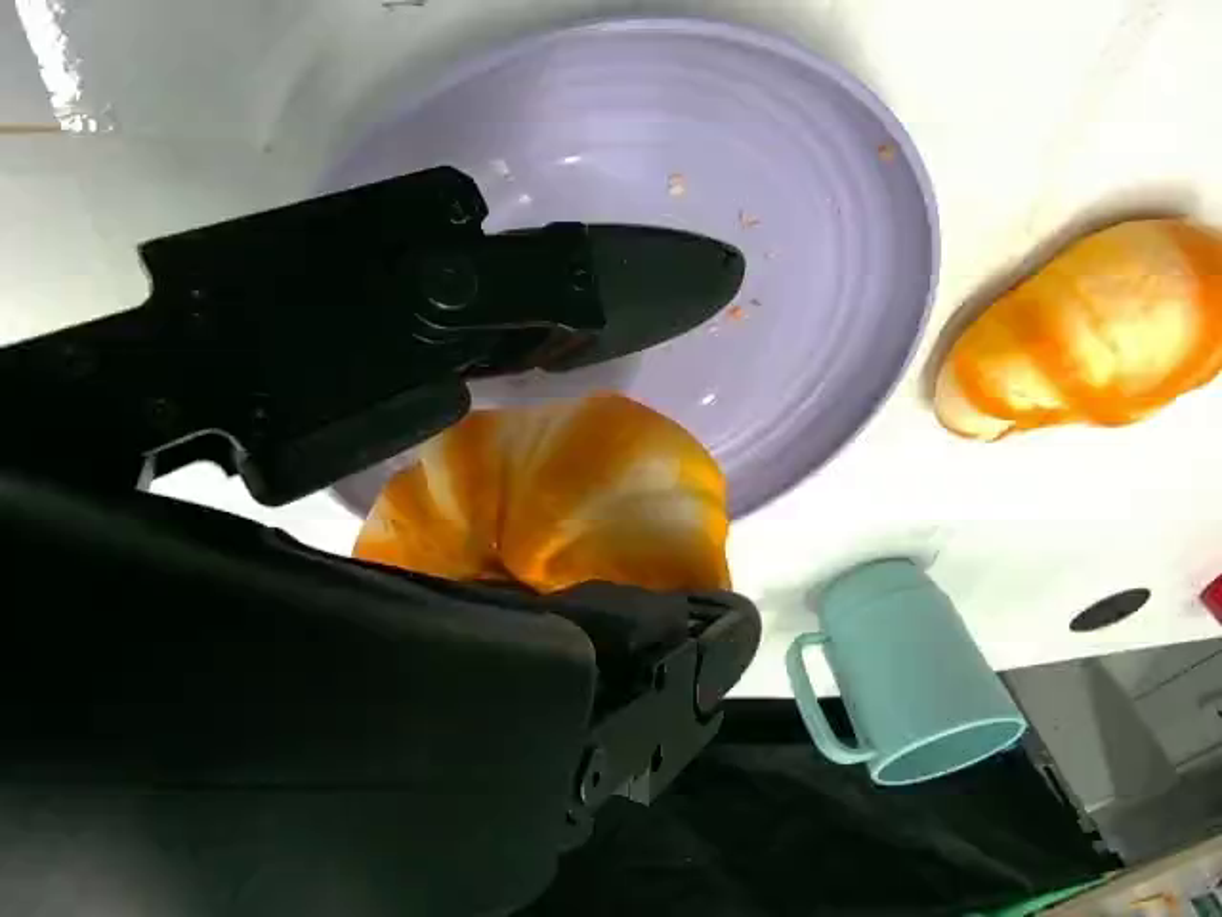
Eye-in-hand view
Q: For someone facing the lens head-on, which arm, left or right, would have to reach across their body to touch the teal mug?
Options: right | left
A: right
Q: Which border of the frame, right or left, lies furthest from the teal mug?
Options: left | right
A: left
